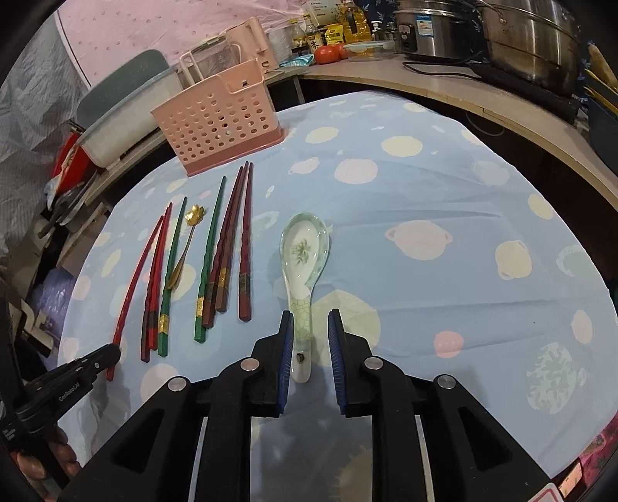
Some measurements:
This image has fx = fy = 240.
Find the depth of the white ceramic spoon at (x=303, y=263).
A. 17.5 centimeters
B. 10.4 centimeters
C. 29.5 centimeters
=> A
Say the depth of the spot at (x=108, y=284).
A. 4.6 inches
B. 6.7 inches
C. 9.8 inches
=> C
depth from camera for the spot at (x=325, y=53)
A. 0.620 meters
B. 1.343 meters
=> A
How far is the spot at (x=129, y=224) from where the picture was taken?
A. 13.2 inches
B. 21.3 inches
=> A
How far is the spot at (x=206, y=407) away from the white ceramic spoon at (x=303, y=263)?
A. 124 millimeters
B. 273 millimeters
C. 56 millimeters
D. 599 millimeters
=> A
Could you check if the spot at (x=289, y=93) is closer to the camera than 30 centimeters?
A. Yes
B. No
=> B
